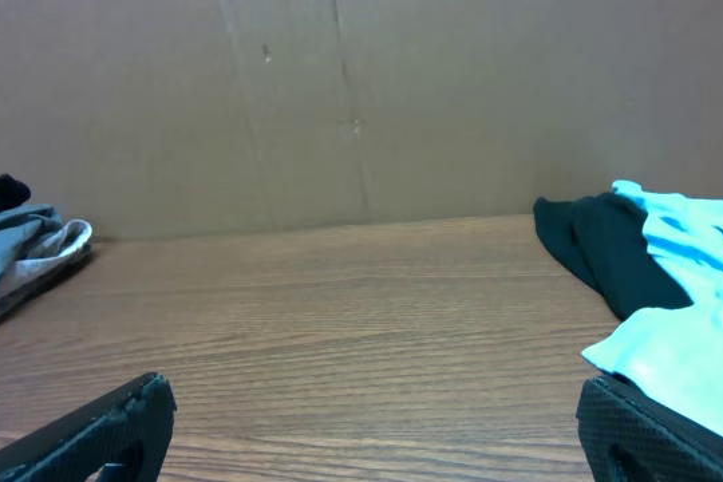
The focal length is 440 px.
gripper advance to level with the black cloth seen at (588, 228) = 367 mm.
TCP advance needed to reach the light-blue garment seen at (710, 355) = 168 mm.
the black cloth seen at (588, 228) L-R distance from jaws = 232 mm to the right.
lateral move to align with the light-blue garment seen at (710, 355) = 232 mm to the right.
